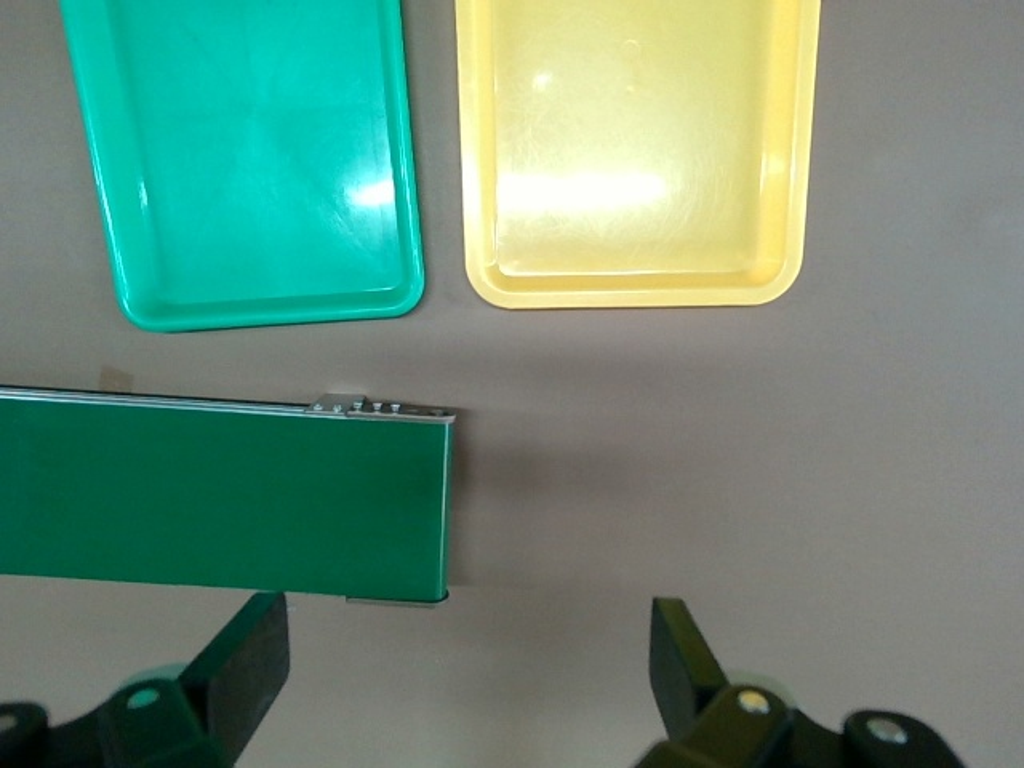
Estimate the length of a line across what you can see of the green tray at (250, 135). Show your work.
Real span ≈ 24.8 cm
Edges: (95, 169), (410, 143)
Span in pixels = √((410 − 95)² + (169 − 143)²) = 316 px
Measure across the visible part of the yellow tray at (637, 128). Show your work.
Real span ≈ 26.6 cm
Edges: (463, 154), (808, 154)
Span in pixels = 808 − 463 = 345 px
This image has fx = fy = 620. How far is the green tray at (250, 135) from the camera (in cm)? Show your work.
Distance = focal length × real span / span in pixels = 620 × 24.8 / 316 = 48.7 cm
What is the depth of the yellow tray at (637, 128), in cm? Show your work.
Distance = focal length × real span / span in pixels = 620 × 26.6 / 345 = 47.8 cm
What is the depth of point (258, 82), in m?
0.489
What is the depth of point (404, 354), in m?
0.530
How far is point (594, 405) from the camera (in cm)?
53.5
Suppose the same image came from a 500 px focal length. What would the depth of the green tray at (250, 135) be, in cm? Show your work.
Distance = focal length × real span / span in pixels = 500 × 24.8 / 316 = 39.2 cm
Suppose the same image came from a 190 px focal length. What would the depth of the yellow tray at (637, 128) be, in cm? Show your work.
Distance = focal length × real span / span in pixels = 190 × 26.6 / 345 = 14.6 cm
